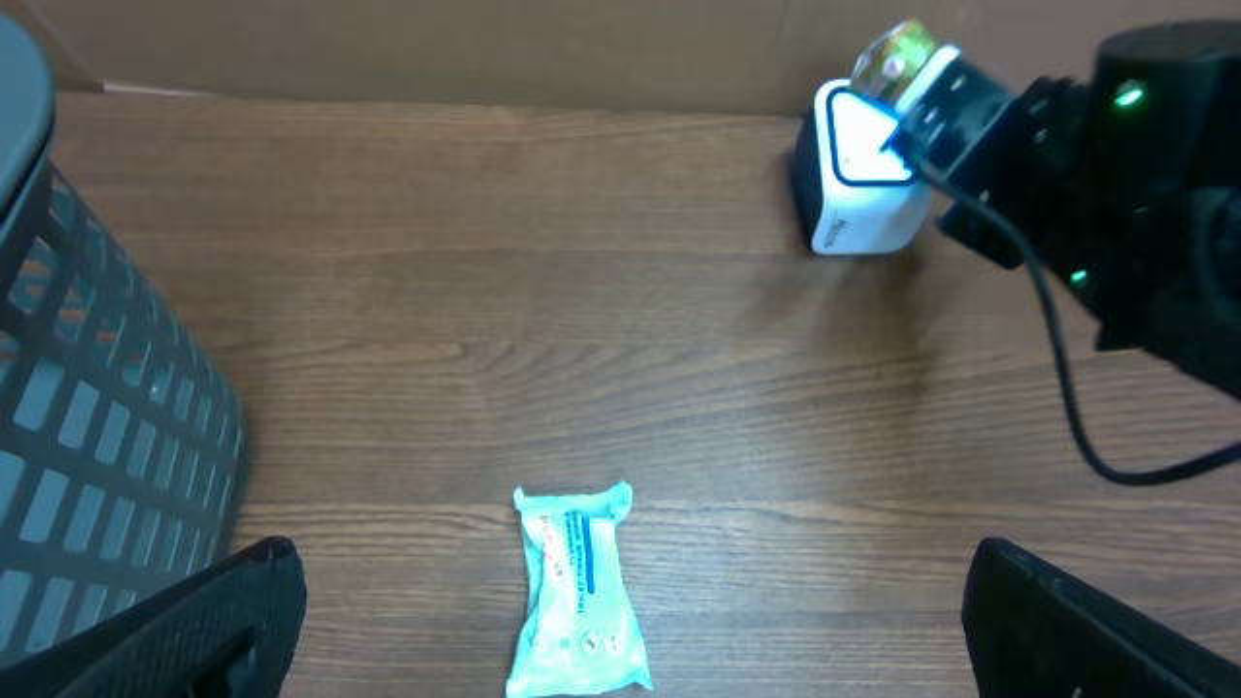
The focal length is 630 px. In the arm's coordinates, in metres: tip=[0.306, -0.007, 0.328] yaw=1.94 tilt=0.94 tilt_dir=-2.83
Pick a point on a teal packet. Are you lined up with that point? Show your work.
Teal packet: at (578, 658)
Where the gripper would land if it went straight down: (578, 650)
Error right in the picture ≈ 0.000 m
Error up in the picture ≈ -0.004 m
Picture right, in the arm's axes = (cos(yaw), sin(yaw)) = (cos(1.94), sin(1.94)) = (-0.361, 0.933)
Picture up, in the arm's axes = (-sin(yaw), cos(yaw)) = (-0.933, -0.361)
Move = error right × picture right + error up × picture up = 0.000 × (-0.361, 0.933) + (-0.004) × (-0.933, -0.361) = (0.004, 0.001) m
Target = tip + move = (0.306, -0.007) + (0.004, 0.001) = (0.310, -0.006) m
Distance to move = √(0.004² + 0.001²) = 0.004 m
Lined up (within 0.02 m)? 0.004 < 0.02, so yes
